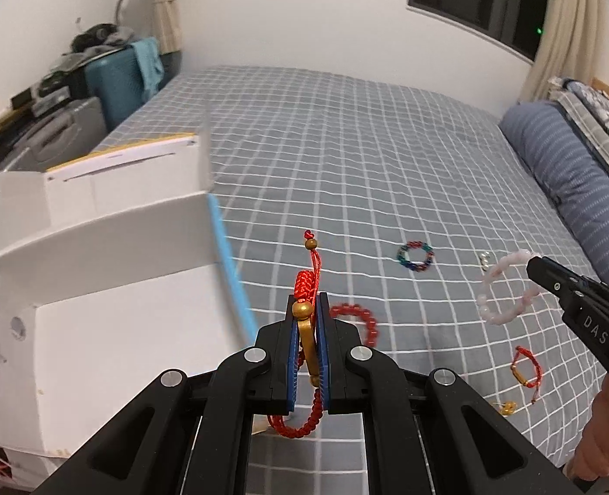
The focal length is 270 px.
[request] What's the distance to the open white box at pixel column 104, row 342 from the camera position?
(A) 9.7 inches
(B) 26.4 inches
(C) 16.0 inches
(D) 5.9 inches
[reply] (A)
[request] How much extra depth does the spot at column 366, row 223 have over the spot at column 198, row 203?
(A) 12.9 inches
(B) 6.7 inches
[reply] (B)
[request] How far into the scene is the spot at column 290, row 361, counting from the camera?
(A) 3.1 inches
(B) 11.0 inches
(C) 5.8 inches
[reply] (A)
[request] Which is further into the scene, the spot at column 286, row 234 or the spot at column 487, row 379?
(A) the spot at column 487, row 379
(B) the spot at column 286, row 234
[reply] (B)
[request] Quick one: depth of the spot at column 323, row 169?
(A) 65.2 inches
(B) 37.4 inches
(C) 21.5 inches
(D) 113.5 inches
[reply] (C)
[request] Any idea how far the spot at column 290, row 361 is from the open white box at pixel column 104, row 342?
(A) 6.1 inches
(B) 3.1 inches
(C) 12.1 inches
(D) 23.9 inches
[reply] (C)
